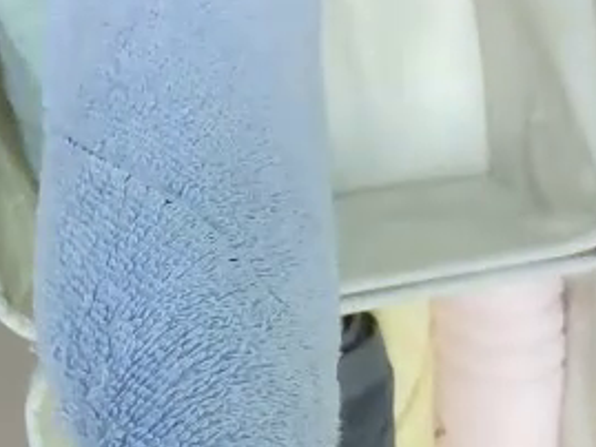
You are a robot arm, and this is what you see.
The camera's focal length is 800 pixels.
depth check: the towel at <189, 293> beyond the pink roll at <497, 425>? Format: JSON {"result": false}
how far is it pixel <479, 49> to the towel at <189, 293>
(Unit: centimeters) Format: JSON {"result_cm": 39}
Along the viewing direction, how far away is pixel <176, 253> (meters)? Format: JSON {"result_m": 0.10}
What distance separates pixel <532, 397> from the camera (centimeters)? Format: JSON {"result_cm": 42}
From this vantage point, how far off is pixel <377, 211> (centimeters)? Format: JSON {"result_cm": 42}
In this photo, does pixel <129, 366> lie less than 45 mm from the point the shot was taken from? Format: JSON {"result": false}
